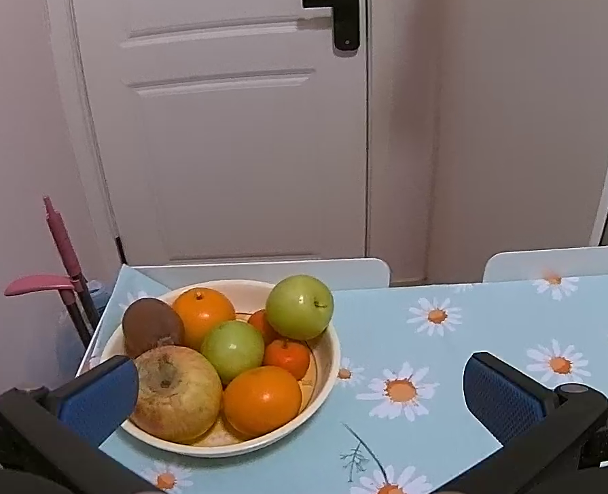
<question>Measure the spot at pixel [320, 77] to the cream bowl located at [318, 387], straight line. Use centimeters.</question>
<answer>About 101.3 centimetres.</answer>
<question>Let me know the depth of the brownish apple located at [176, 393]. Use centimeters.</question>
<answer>33.3 centimetres or so.</answer>
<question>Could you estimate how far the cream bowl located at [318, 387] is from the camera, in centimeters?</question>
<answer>Looks like 39.9 centimetres.</answer>
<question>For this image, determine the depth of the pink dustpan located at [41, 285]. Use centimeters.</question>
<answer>Looks like 61.7 centimetres.</answer>
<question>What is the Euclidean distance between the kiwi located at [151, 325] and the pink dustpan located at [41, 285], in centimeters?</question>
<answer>Somewhere around 32.7 centimetres.</answer>
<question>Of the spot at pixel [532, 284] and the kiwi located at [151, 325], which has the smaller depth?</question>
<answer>The kiwi located at [151, 325].</answer>
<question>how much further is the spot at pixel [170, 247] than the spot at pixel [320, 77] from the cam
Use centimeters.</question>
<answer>Something like 27.8 centimetres.</answer>
